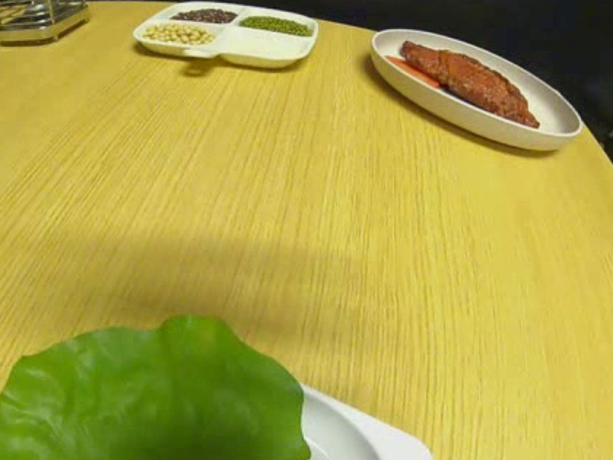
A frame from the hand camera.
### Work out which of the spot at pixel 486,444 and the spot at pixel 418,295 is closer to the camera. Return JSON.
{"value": "spot at pixel 486,444"}

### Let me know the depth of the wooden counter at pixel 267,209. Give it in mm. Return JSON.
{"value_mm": 255}

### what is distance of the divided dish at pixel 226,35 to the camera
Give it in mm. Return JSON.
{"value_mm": 401}

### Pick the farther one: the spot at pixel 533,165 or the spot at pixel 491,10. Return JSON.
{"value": "spot at pixel 491,10"}

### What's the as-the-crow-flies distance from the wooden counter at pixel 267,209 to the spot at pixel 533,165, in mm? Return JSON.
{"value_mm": 235}

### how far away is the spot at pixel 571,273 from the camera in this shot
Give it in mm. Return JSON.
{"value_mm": 271}

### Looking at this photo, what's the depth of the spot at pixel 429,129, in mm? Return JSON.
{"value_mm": 358}

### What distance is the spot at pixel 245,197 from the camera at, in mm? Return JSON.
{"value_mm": 260}

